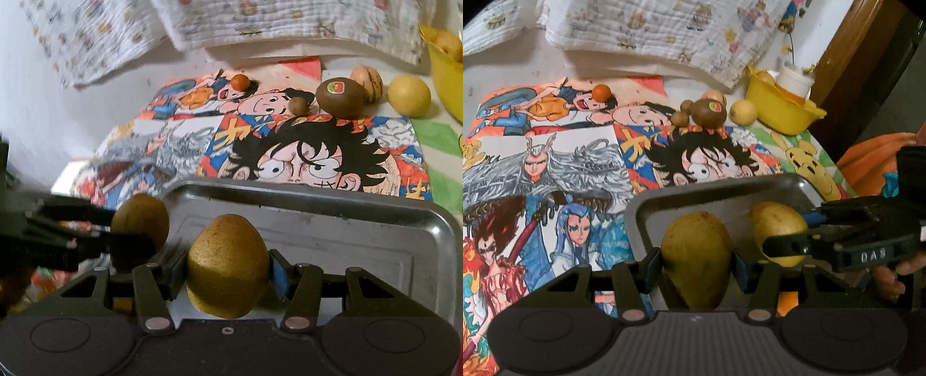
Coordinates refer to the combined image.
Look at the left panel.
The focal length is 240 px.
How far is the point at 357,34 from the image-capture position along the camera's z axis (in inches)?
10.71

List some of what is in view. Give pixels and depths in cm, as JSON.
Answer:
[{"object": "kiwi", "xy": [340, 98], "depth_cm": 24.6}, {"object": "metal tray", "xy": [385, 232], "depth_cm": 16.2}]

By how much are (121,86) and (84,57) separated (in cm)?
15.0

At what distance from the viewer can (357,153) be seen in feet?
0.757

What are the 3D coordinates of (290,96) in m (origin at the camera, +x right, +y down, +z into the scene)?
(0.092, -0.142, 0.343)

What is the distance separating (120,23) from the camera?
38.6 centimetres

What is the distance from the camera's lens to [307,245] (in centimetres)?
18.2

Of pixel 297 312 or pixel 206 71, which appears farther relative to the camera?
pixel 206 71

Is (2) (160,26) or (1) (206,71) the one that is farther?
(1) (206,71)

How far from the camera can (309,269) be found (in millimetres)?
90

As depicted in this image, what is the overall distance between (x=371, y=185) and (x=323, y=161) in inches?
2.27

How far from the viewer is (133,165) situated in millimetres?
342

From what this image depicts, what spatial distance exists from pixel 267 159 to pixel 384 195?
0.445ft

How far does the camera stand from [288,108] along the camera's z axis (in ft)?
1.066

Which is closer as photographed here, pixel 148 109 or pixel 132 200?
pixel 132 200

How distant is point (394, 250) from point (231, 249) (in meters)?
0.131

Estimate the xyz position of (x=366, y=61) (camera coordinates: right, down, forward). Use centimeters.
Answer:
(23.4, -22.1, 32.1)

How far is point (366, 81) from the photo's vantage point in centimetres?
25.4
